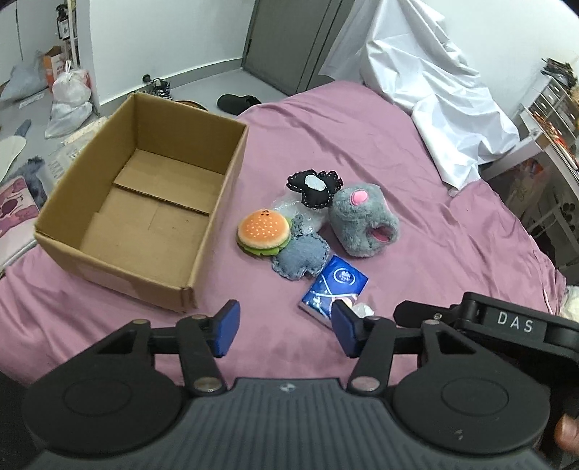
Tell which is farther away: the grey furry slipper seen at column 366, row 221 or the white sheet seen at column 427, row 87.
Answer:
the white sheet
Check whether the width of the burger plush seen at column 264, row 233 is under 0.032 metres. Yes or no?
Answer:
no
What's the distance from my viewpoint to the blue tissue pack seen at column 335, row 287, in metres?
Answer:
roughly 0.28 metres
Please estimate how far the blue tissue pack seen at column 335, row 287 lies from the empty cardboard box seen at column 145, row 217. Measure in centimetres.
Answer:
roughly 23 centimetres
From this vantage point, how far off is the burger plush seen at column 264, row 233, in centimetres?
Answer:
roughly 28 centimetres
